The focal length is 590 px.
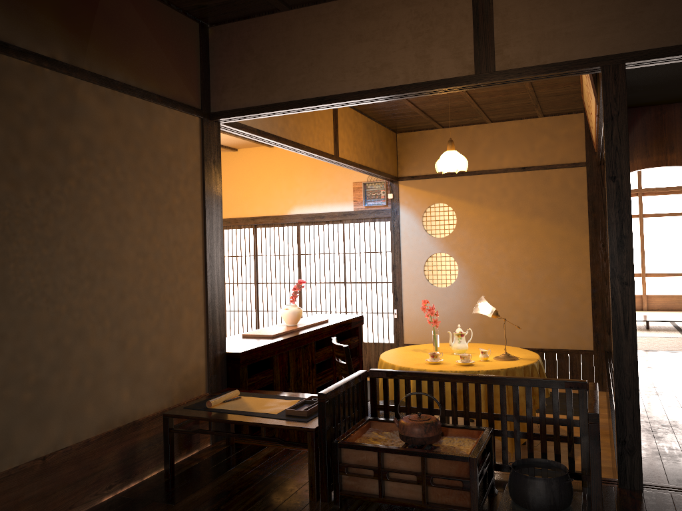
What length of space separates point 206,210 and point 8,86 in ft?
4.57

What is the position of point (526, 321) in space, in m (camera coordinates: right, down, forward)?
(2.10, 0.94, 6.68)

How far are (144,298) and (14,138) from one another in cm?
105

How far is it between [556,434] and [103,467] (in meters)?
2.18

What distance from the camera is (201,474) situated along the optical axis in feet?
10.2

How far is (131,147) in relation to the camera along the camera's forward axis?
10.1ft

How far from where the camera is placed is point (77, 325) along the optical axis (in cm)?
272

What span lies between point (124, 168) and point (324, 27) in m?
1.38

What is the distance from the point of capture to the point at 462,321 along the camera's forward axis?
6963 millimetres

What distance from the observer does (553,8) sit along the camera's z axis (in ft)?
9.59

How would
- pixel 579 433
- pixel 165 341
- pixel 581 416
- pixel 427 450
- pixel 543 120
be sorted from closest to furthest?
pixel 427 450 < pixel 581 416 < pixel 165 341 < pixel 579 433 < pixel 543 120

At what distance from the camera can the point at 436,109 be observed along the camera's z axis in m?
6.16

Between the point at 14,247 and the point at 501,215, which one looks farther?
the point at 501,215

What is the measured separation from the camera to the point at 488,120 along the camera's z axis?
671cm

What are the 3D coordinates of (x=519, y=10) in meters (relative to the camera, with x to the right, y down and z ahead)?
(0.90, -1.15, 2.98)

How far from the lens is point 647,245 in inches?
540

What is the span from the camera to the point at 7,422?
7.81ft

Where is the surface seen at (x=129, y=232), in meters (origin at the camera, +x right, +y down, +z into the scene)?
(-1.09, -0.03, 3.04)

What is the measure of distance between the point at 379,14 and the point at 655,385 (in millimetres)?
3654

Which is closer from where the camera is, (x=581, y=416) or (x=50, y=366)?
(x=50, y=366)

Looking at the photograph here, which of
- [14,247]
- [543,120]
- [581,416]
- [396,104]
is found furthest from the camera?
[543,120]

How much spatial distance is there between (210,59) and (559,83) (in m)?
3.22

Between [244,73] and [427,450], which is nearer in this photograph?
[427,450]
